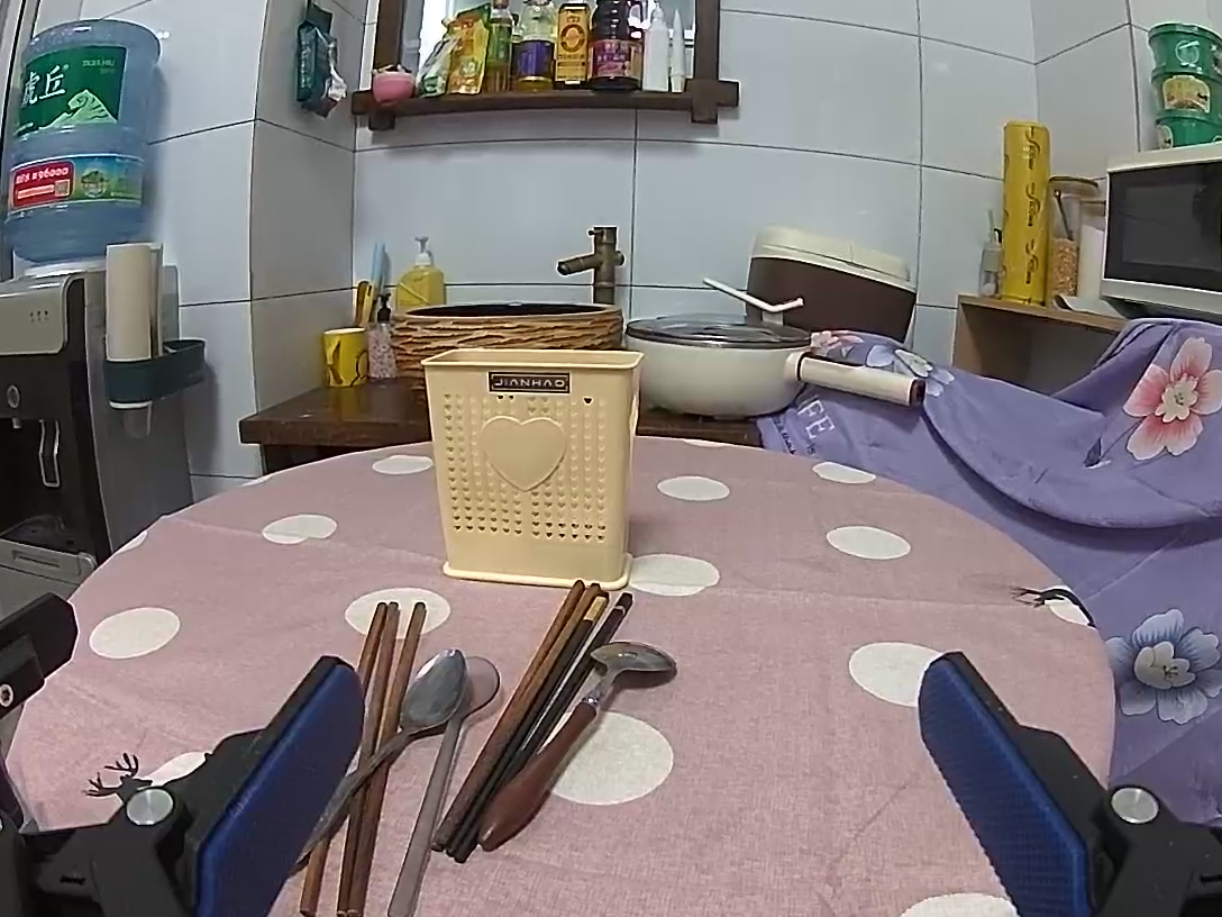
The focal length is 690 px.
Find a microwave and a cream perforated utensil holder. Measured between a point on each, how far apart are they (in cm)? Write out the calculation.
Microwave: at (1203, 227), depth ~ 68.1 cm
Cream perforated utensil holder: at (529, 429), depth ~ 44.4 cm
Offset across the image ~ 91.0 cm
Depth offset = 68.1 - 44.4 = 23.7 cm
Distance = sqrt(offset across the image**2 + depth offset**2) = sqrt(91.0**2 + 23.7**2) = 94.0 cm
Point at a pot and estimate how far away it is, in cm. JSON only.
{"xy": [704, 363], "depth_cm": 94.0}
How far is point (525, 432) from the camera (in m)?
0.444
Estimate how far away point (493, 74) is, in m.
1.175
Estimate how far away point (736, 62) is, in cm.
122.9
